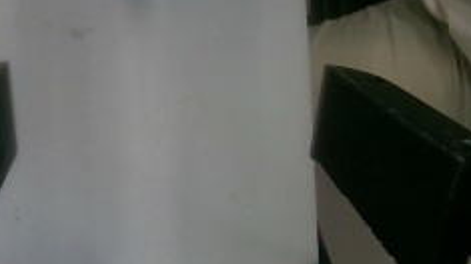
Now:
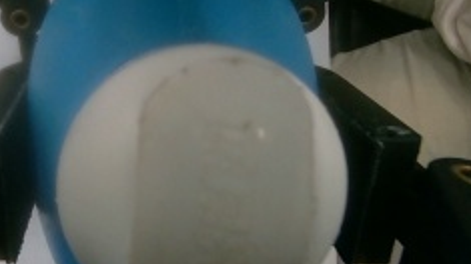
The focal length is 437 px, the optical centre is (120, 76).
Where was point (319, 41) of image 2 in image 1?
[296, 0]
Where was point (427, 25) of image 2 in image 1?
out of view
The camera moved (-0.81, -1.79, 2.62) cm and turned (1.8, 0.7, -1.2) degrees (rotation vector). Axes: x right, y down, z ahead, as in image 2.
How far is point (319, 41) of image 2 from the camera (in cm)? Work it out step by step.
In image 1: (296, 0)
Lens distortion: small
Without the rotation = (296, 0) rotated by (-1.8, -0.7, 1.2) degrees = (290, 18)
Disparity in x = 290 − 319 = -29 px
Pixels from centre = 290 − 120 = 170 px
Depth = (focal length × move right − pixels from centre × move ahead) / disparity = (437 × (-0.81) − 170 × 2.62) / (-29) = (-353.97 − 445.4) / (-29) = -799.37 / (-29) = 27.6 cm
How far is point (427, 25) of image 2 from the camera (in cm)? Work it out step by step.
In image 1: out of view, so can't triangulate
Estimated depth ≈ 47.8 cm
